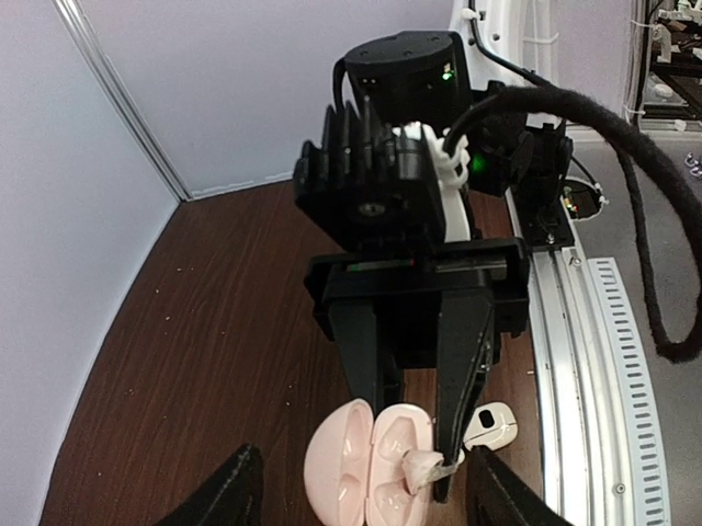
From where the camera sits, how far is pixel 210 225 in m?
0.701

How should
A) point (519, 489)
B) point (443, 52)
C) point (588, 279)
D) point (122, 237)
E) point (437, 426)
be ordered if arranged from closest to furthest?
1. point (519, 489)
2. point (437, 426)
3. point (443, 52)
4. point (588, 279)
5. point (122, 237)

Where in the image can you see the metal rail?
(570, 362)

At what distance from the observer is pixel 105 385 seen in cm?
50.2

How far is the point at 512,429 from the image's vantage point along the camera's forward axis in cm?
30.6

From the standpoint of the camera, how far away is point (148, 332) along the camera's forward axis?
55.0 centimetres

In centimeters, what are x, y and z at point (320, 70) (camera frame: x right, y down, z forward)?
(-7.0, -36.4, 59.0)

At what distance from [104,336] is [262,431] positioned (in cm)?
42.4

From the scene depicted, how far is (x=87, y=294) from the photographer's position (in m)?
0.573

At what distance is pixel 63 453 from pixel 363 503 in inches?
25.23

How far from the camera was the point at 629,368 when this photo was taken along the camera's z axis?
0.312 metres

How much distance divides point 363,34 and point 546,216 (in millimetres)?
413

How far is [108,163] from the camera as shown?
0.632 meters

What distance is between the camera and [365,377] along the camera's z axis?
134 mm

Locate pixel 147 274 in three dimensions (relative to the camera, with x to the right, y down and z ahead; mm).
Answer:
(-428, 0, 661)

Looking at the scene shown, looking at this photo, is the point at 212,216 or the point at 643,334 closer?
the point at 643,334

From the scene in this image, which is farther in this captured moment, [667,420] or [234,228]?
[234,228]

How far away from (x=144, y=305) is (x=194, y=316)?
0.148 m
